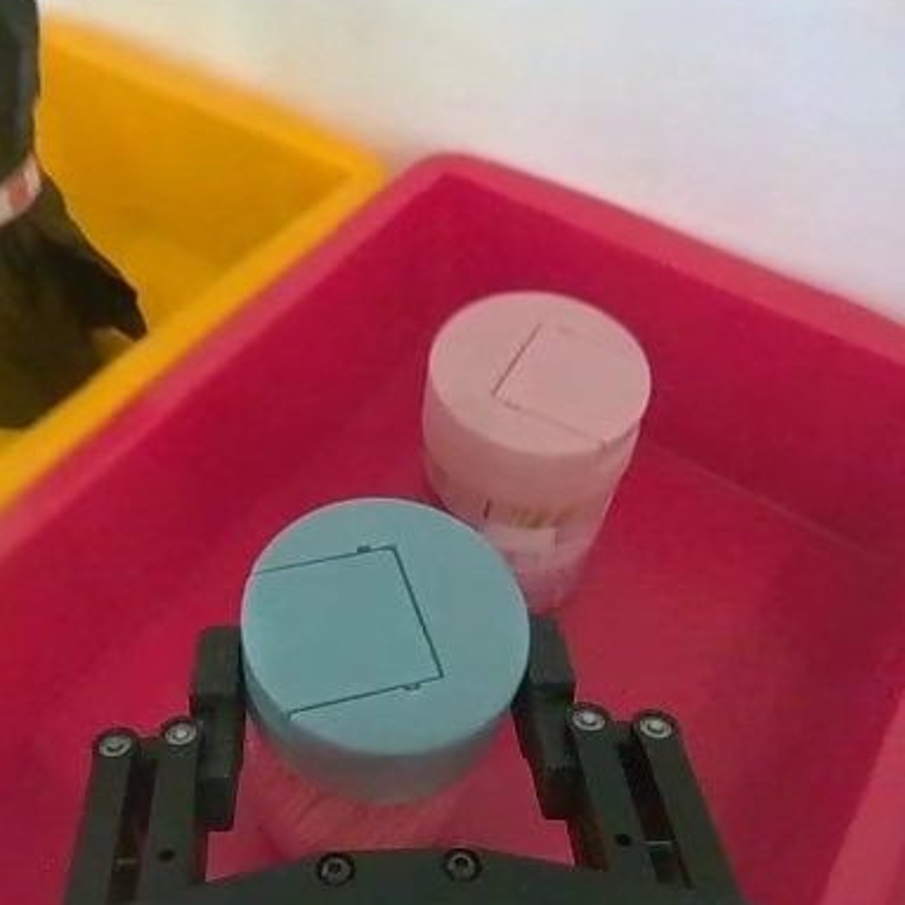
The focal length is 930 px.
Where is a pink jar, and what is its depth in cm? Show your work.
Location: (532, 440)
Edge pixels: (424, 396), (619, 481)
Span in the image = √((619 − 424)² + (481 − 396)²) = 213 px
True span ≈ 4.7 cm
Depth = focal length × true span ÷ span in the image = 930 × 4.7 ÷ 213 = 20.5 cm
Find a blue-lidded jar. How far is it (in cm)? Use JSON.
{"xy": [355, 650], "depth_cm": 15.8}
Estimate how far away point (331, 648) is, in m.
0.158
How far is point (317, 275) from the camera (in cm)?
24.5
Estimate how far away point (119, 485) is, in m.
0.213
